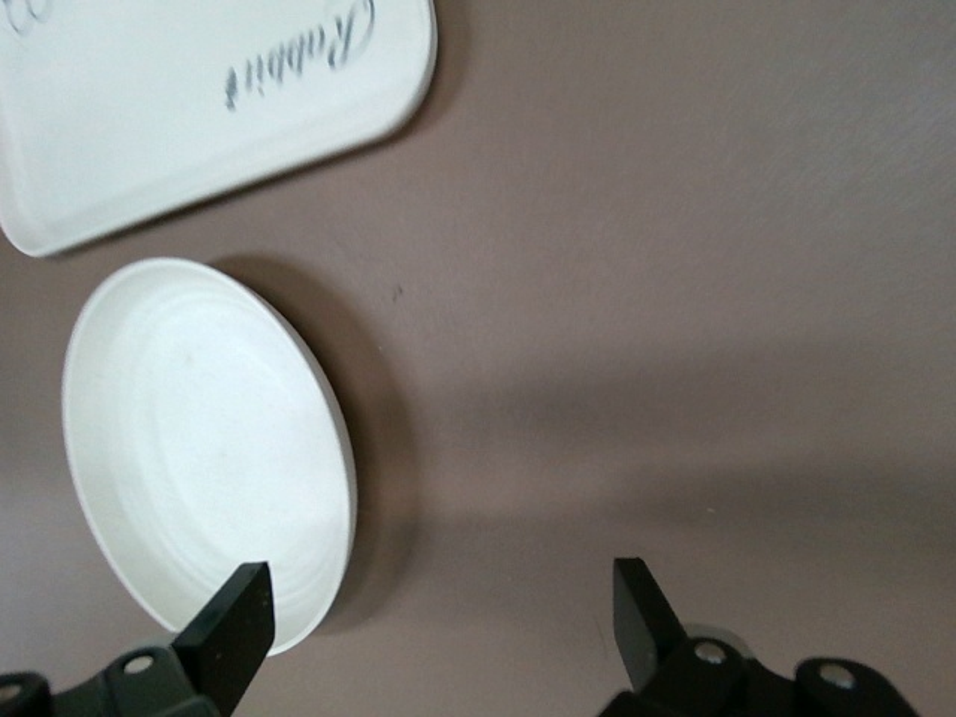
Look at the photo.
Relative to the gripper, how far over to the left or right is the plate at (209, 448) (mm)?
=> 131 mm left
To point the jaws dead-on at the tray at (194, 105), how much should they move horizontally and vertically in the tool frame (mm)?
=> 125 mm left and 168 mm up
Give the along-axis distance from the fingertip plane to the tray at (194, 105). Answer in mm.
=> 131 mm
